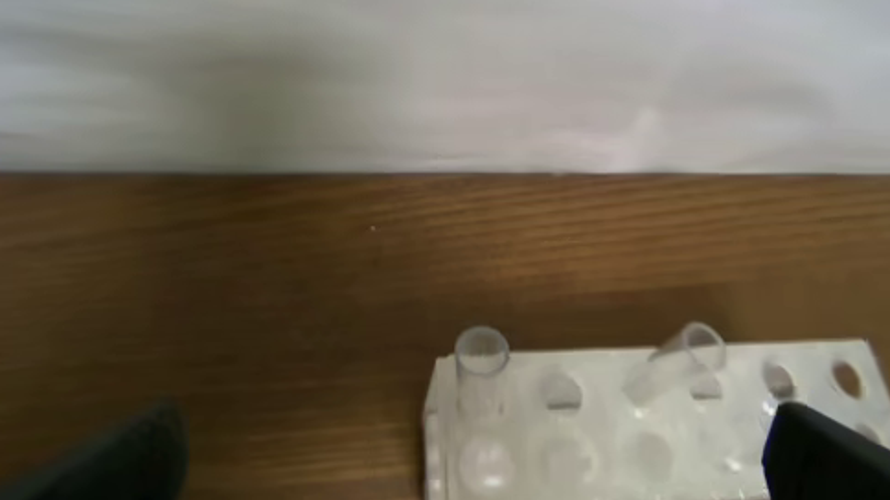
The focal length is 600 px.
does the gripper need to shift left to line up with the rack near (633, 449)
No.
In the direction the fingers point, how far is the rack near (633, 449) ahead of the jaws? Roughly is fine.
3 in.
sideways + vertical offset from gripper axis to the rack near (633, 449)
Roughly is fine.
2 in to the right, 4 in down.
